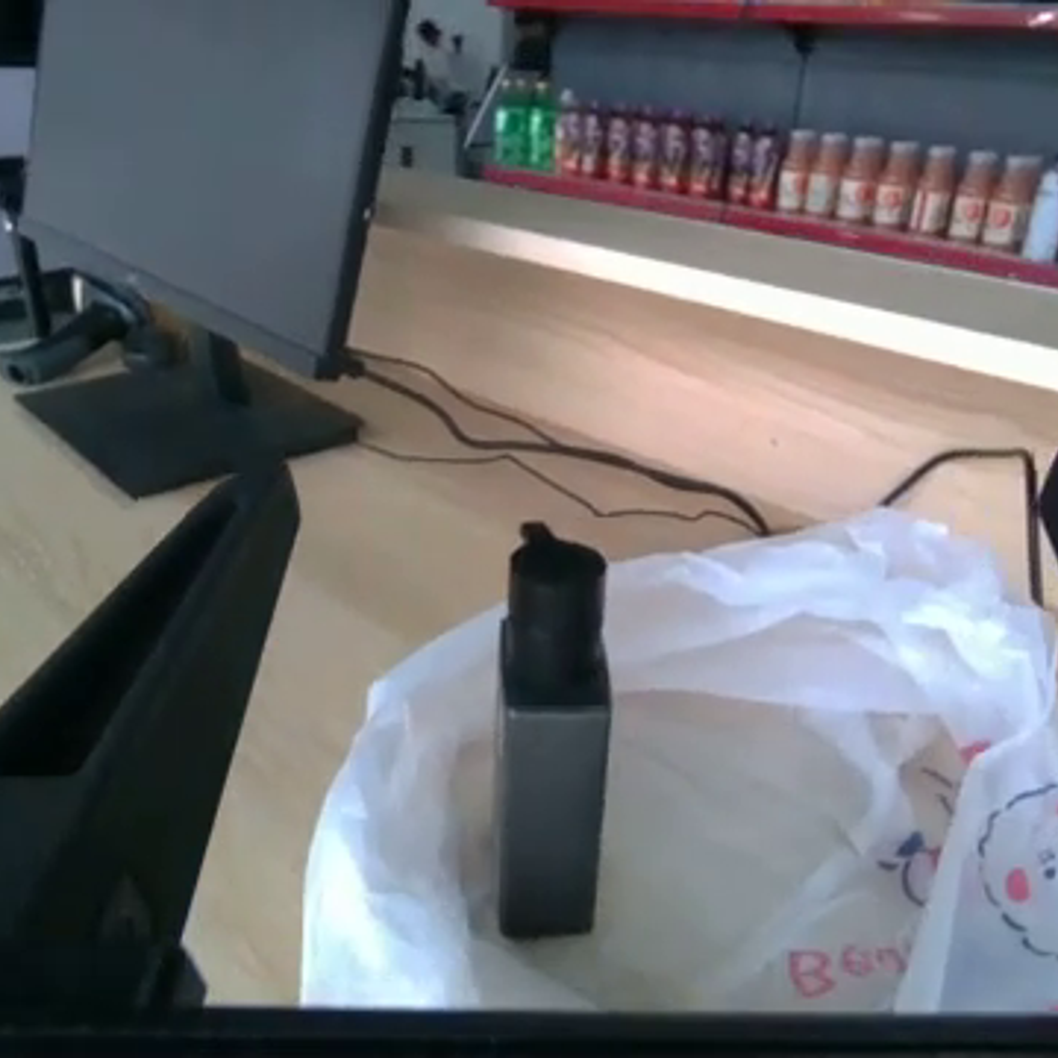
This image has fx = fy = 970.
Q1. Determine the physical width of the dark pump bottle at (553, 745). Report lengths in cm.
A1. 3.3 centimetres

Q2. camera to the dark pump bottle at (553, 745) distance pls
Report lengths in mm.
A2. 295 millimetres

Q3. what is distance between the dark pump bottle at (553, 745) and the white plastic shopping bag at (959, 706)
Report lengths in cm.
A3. 19.0 centimetres

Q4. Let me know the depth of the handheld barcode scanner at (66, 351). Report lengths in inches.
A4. 30.9 inches

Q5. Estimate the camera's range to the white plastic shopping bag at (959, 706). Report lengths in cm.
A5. 39.5 centimetres

